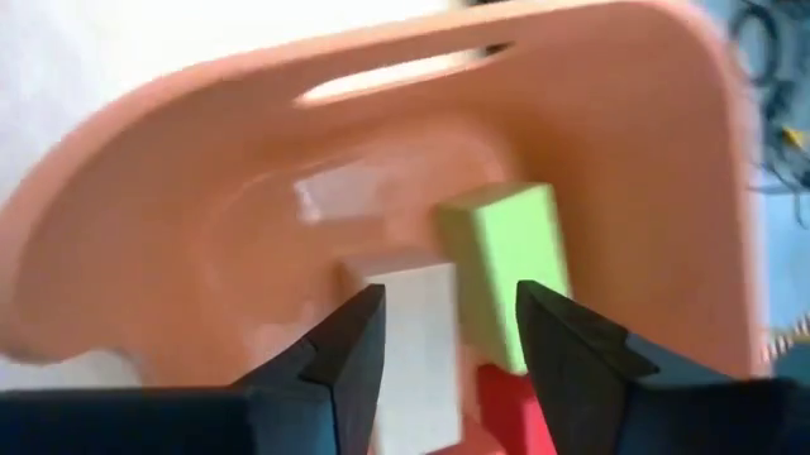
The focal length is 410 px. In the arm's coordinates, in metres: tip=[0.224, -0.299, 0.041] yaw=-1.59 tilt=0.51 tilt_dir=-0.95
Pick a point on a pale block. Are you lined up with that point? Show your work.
Pale block: at (411, 341)
Spot straight below the gripper: (419, 287)
Gap right in the image: about -0.002 m
Gap up in the image: about -0.016 m
Image right, in the arm's axes = (cos(yaw), sin(yaw)) = (cos(-1.59), sin(-1.59)) = (-0.019, -1.000)
Image up, in the arm's axes = (-sin(yaw), cos(yaw)) = (1.000, -0.019)
Move = gap right * image right + gap up * image up = -0.002 * (-0.019, -1.000) + (-0.016) * (1.000, -0.019) = (-0.016, 0.002) m
New position = tip + move = (0.224, -0.299) + (-0.016, 0.002) = (0.208, -0.297) m
Length of the move = sqrt((-0.016)^2 + 0.002^2) = 0.016 m
Lined up (within 0.02 m)? 0.016 < 0.02, so yes
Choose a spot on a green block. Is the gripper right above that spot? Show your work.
Green block: at (506, 273)
Spot straight below the gripper: (419, 287)
Gap right in the image: about 0.029 m
Gap up in the image: about 0.003 m
Image right, in the arm's axes = (cos(yaw), sin(yaw)) = (cos(-1.59), sin(-1.59)) = (-0.019, -1.000)
Image up, in the arm's axes = (-sin(yaw), cos(yaw)) = (1.000, -0.019)
Move = gap right * image right + gap up * image up = 0.029 * (-0.019, -1.000) + 0.003 * (1.000, -0.019) = (0.002, -0.029) m
New position = tip + move = (0.224, -0.299) + (0.002, -0.029) = (0.226, -0.328) m
Length of the move = sqrt(0.002^2 + (-0.029)^2) = 0.029 m
Lined up (within 0.02 m)? 0.029 >= 0.02, so no
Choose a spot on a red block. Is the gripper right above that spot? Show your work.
Red block: at (513, 417)
Spot straight below the gripper: (419, 287)
Gap right in the image: about 0.040 m
Gap up in the image: about -0.051 m
Image right, in the arm's axes = (cos(yaw), sin(yaw)) = (cos(-1.59), sin(-1.59)) = (-0.019, -1.000)
Image up, in the arm's axes = (-sin(yaw), cos(yaw)) = (1.000, -0.019)
Move = gap right * image right + gap up * image up = 0.040 * (-0.019, -1.000) + (-0.051) * (1.000, -0.019) = (-0.052, -0.039) m
New position = tip + move = (0.224, -0.299) + (-0.052, -0.039) = (0.172, -0.338) m
Length of the move = sqrt((-0.052)^2 + (-0.039)^2) = 0.065 m
Lined up (within 0.02 m)? 0.065 >= 0.02, so no
